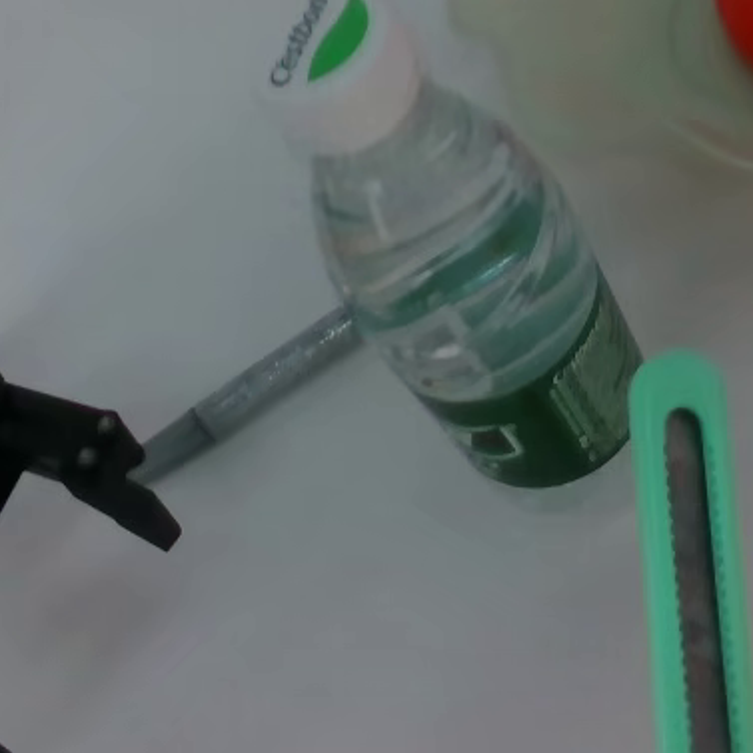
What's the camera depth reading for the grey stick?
About 42 cm.

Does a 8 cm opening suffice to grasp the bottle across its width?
Yes.

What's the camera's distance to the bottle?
About 27 cm.

